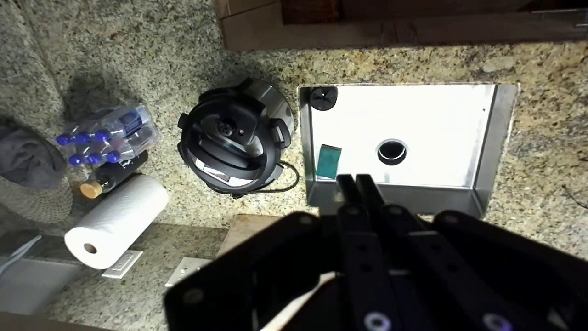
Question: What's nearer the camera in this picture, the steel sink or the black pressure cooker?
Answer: black pressure cooker

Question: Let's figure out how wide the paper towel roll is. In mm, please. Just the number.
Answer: 156

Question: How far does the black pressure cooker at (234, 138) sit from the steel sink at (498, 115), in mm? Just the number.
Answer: 686

